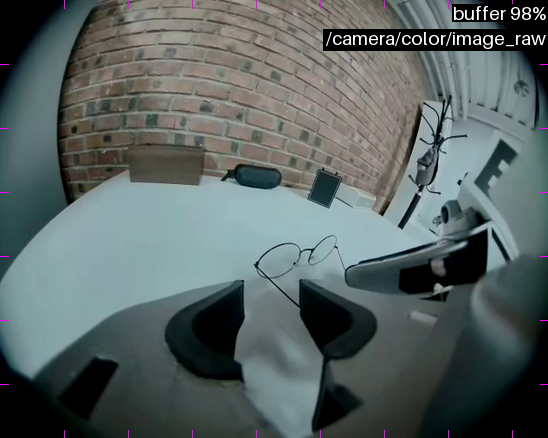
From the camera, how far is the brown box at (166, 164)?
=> 26.1cm
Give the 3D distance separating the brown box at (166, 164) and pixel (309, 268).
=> 39.2cm
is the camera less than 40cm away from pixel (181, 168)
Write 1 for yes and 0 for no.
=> 1
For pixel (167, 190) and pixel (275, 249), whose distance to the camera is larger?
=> pixel (167, 190)
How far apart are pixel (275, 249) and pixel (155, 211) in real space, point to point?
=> 22.4cm
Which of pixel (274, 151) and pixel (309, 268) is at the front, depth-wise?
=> pixel (309, 268)
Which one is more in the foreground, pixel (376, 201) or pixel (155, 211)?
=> pixel (155, 211)
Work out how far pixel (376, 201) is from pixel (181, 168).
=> 137.1cm
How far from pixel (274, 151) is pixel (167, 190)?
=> 38.6cm
